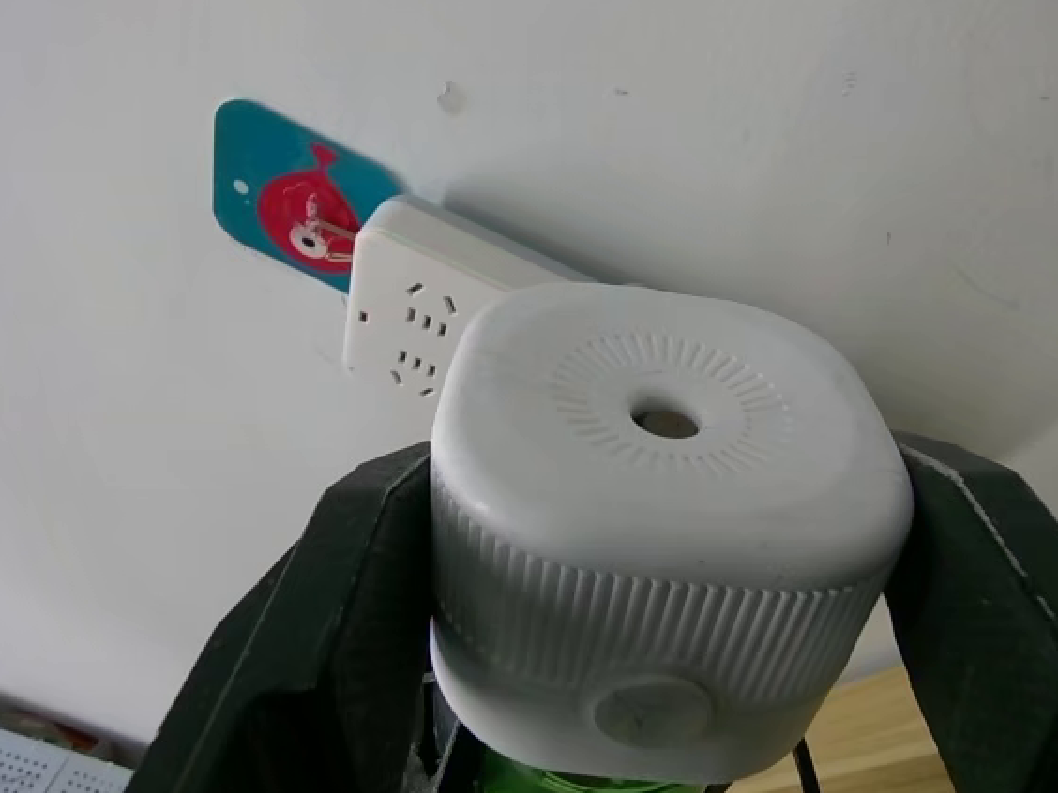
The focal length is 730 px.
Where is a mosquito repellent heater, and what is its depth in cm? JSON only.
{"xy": [672, 495], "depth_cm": 7.6}
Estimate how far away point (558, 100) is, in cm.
23.0
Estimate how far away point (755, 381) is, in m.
0.10
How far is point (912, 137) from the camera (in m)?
0.21
